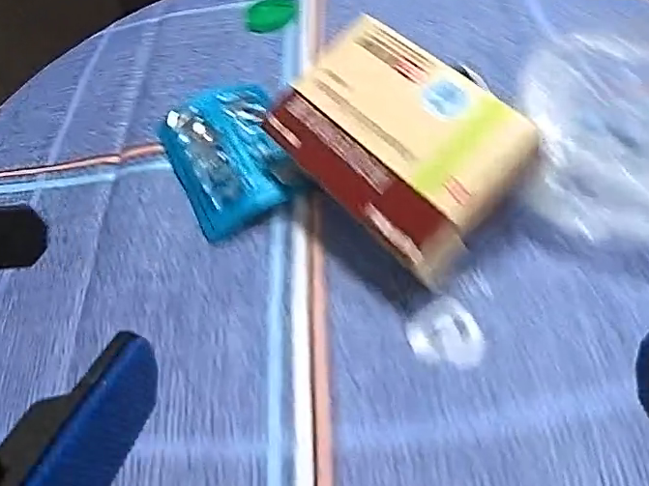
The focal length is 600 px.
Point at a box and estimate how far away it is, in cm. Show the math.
Pixel: (407, 140)
Edges: (345, 209), (457, 68)
Size in the image = √((457 - 345)² + (209 - 68)²) = 180 px
Physical size ≈ 7.6 cm
Depth = focal length · physical size / size in the image = 600 · 7.6 / 180 = 25.3 cm
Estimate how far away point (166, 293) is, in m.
0.247
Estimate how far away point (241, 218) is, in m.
0.268
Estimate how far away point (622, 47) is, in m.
0.258
